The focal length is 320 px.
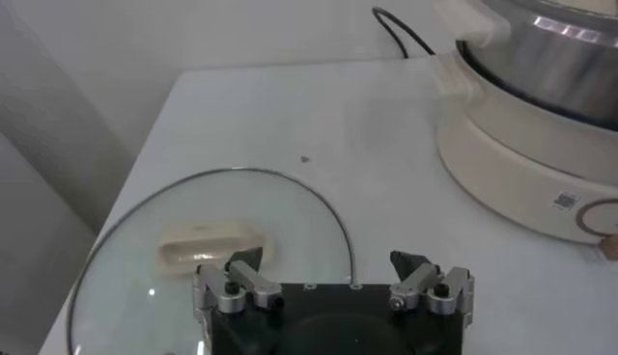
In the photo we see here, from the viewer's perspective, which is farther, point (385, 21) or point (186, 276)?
point (385, 21)

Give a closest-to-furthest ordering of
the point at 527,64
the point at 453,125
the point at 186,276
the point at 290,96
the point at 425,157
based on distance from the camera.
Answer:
the point at 527,64, the point at 186,276, the point at 453,125, the point at 425,157, the point at 290,96

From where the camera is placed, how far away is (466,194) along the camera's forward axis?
398mm

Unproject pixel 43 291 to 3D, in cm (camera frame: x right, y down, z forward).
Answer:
(-53.1, 22.5, 62.6)

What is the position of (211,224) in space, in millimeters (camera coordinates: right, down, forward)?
(-91, 42, 292)

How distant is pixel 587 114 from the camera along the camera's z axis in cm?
25.5

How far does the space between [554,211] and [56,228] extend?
85.3 centimetres

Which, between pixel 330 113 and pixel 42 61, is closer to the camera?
pixel 330 113

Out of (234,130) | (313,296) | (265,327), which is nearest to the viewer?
(265,327)

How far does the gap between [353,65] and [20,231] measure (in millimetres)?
705

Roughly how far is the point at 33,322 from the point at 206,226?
0.59 metres

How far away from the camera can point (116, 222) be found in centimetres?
37.0

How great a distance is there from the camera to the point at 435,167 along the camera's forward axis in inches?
17.02

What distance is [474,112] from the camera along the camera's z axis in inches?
13.37

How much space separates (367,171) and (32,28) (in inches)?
25.58

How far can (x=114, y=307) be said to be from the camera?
0.993 feet

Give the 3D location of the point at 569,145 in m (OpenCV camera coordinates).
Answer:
(0.227, -0.030, 0.275)

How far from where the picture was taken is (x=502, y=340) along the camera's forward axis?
0.28 m

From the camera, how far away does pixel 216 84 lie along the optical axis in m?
0.60

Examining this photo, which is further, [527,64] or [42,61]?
[42,61]

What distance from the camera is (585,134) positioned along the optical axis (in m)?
0.26

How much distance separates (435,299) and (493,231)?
0.864ft

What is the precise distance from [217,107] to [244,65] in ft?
0.47
